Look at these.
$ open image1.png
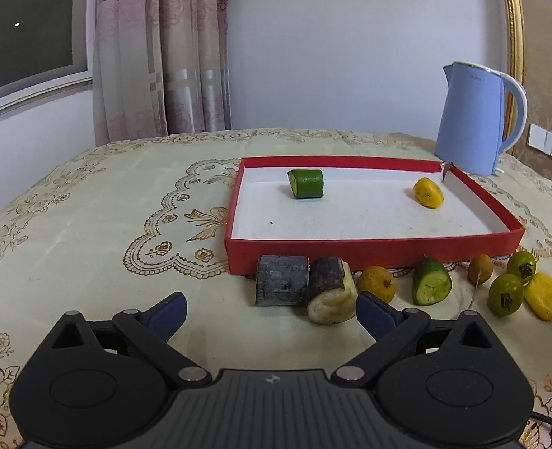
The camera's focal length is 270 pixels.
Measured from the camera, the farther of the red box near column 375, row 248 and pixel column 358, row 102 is pixel column 358, row 102.
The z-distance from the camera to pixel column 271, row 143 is 0.509 metres.
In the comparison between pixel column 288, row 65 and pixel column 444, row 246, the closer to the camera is pixel column 444, row 246.
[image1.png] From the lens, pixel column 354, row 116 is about 1.145 metres away.
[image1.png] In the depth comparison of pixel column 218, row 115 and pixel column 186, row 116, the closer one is pixel column 186, row 116.
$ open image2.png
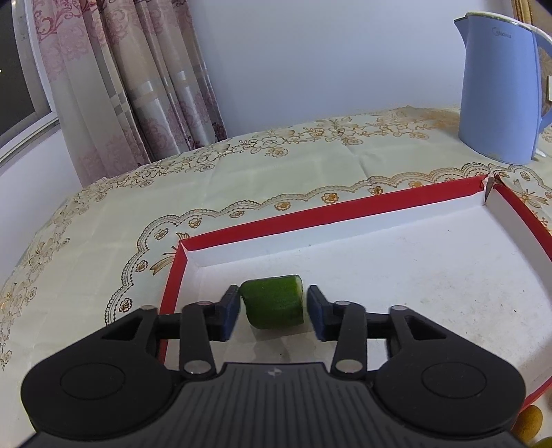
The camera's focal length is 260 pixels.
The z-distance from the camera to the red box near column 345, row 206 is 0.210 metres.
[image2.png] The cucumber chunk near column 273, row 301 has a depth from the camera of 0.144 metres.
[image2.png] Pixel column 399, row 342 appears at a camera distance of 0.068 metres.
